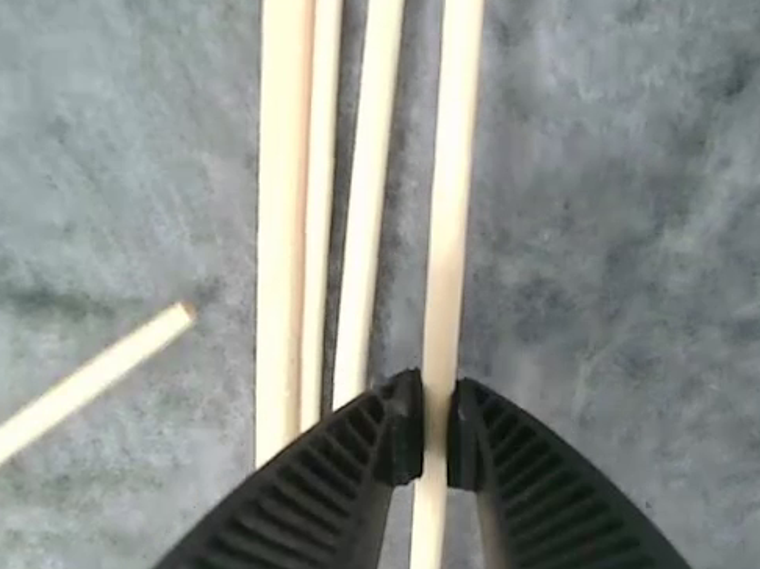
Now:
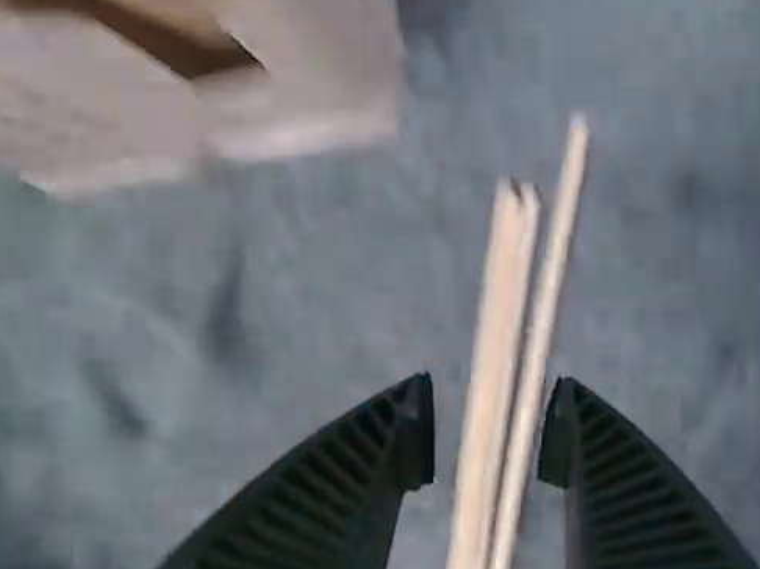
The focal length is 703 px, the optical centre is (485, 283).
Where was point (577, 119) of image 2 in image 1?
out of view
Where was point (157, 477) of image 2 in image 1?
out of view
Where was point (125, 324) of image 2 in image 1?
out of view
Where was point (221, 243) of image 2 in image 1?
out of view
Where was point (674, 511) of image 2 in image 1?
on the gripper
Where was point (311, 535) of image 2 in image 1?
on the gripper
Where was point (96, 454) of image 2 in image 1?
out of view
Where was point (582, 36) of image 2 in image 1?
out of view
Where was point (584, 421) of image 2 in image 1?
on the gripper
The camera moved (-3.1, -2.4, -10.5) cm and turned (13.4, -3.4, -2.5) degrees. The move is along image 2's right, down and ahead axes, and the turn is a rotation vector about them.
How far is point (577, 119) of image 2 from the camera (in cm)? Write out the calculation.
In image 1: out of view, so can't triangulate
Estimated depth: about 24.2 cm
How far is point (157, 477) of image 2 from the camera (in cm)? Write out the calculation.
In image 1: out of view, so can't triangulate
Estimated depth: about 24.6 cm
